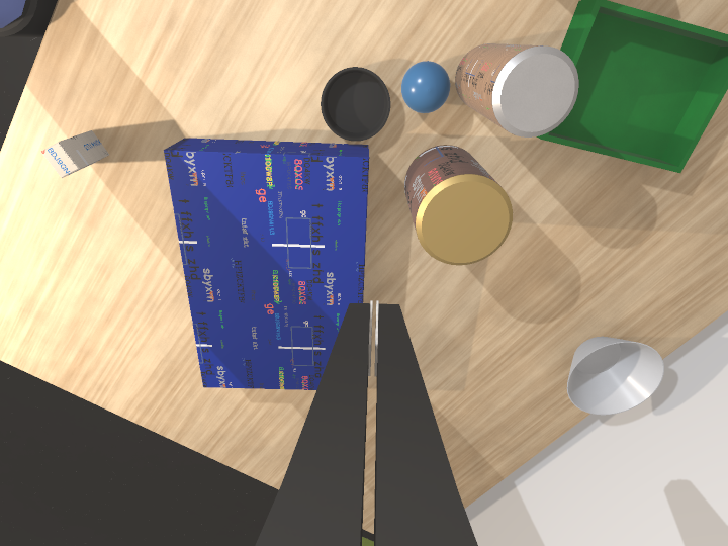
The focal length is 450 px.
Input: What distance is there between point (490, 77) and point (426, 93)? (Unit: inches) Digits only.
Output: 3
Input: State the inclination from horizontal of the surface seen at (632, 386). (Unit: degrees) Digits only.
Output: 60
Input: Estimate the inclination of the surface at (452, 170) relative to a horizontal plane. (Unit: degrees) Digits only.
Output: 90
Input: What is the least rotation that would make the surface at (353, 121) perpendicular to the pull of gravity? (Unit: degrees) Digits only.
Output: 0
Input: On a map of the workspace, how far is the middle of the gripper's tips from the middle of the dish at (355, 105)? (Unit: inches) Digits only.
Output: 1
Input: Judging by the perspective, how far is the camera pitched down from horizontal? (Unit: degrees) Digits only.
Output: 62
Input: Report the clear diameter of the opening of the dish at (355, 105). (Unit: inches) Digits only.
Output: 2
